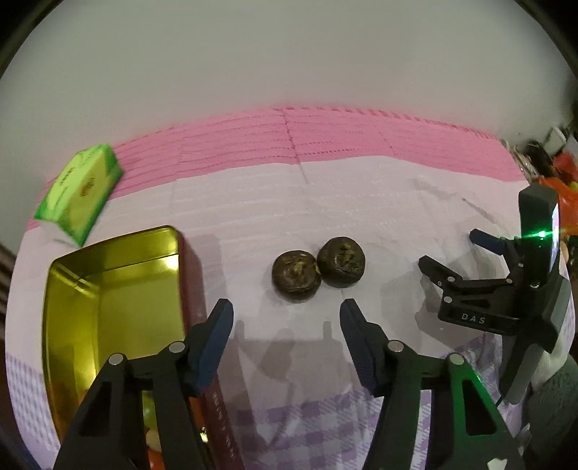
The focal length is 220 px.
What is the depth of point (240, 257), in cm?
19.7
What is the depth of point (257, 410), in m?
0.13
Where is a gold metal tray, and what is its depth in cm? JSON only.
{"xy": [117, 294], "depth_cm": 17.0}
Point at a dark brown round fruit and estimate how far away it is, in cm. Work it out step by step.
Pixel: (340, 258)
Edge pixels: (332, 238), (351, 285)
Size in the image = √((351 − 332)² + (285 − 238)²) = 51 px
Physical size ≈ 4.2 cm
Depth = focal length × physical size / size in the image = 220 × 4.2 / 51 = 18.1 cm
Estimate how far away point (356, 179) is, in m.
0.25
